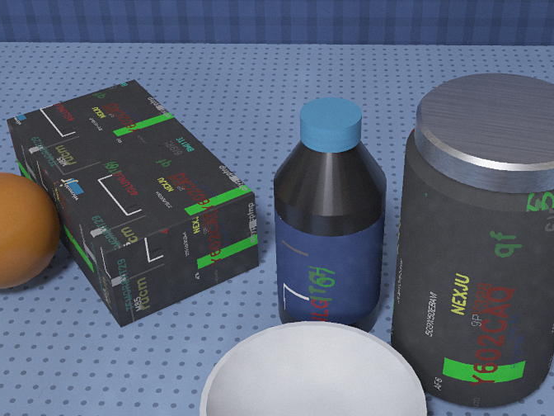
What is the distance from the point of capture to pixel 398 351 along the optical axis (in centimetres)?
43.8

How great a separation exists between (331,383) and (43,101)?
37.3cm

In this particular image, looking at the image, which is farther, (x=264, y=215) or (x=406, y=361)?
(x=264, y=215)

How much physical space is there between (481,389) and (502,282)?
71 millimetres

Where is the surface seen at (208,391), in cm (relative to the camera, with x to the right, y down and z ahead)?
(-3.3, 8.8, 40.4)

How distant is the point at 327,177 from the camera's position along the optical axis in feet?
1.33

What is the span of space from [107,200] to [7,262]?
0.214 ft

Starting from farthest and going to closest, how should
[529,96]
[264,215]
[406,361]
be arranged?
1. [264,215]
2. [406,361]
3. [529,96]

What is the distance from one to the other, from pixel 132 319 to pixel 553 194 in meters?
0.25

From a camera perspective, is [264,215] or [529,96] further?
[264,215]

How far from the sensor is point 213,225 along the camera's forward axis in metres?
0.48

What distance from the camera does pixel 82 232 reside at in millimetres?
474

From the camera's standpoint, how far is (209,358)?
1.507 ft

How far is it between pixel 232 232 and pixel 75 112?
14.8 cm

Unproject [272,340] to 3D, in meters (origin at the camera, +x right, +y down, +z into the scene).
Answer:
(-0.002, 0.068, 0.435)

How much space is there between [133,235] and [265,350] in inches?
3.72

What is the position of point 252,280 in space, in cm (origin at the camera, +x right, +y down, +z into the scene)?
(-1.5, 4.4, 50.8)

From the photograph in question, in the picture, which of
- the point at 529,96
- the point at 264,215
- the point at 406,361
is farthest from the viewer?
the point at 264,215

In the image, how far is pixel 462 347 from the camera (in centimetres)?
39.7

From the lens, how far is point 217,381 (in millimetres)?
412

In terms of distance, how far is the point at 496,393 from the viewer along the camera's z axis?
414mm

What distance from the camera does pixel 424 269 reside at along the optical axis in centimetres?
38.6
